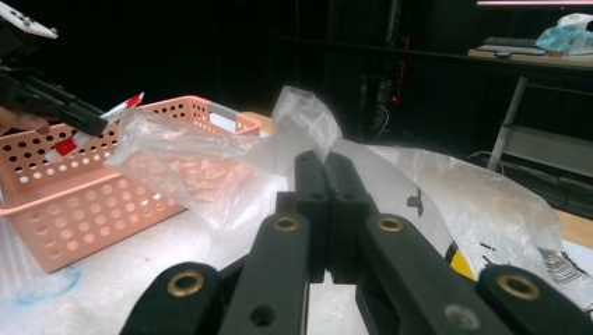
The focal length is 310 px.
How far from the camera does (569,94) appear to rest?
1253 mm

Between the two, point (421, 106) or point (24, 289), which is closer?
point (24, 289)

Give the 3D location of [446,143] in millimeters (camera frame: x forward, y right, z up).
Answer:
(1773, 883, 142)

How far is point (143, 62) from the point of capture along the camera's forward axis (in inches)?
47.72

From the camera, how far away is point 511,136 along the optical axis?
1.420 metres

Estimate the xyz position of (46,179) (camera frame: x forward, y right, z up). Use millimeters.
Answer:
(426, -352, -17)

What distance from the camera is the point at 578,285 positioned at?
23.6 cm

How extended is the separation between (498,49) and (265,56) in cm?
91.4

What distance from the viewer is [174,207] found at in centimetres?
36.3

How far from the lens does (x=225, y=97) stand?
1.645m

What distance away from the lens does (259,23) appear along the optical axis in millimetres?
1330

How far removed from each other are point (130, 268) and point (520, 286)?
12.88 inches

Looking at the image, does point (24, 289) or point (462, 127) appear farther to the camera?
point (462, 127)

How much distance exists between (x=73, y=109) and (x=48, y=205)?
12.0cm

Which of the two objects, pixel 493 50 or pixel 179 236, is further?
pixel 493 50

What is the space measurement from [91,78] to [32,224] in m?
1.026

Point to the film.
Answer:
[308,119]

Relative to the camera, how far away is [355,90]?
1.769 meters
